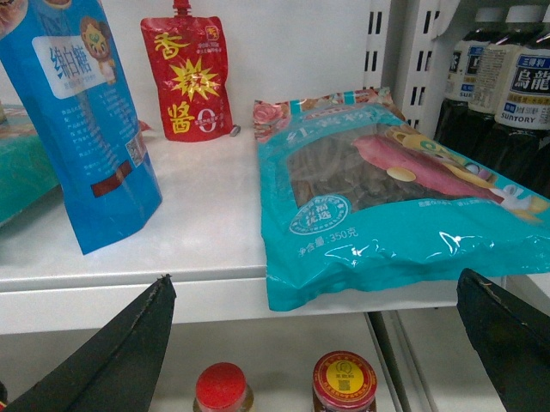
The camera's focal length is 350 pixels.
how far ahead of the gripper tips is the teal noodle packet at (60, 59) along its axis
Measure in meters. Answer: About 0.145 m along the axis.
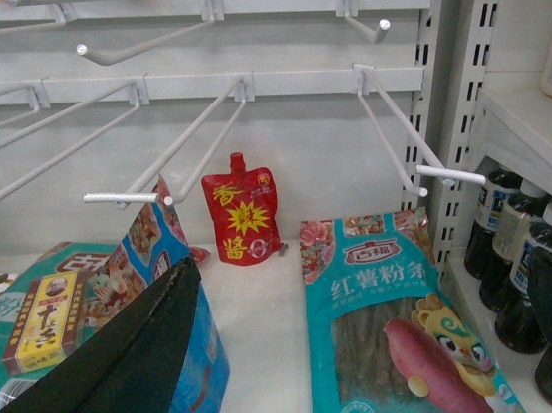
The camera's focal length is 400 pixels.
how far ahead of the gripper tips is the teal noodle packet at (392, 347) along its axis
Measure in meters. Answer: About 0.195 m along the axis.
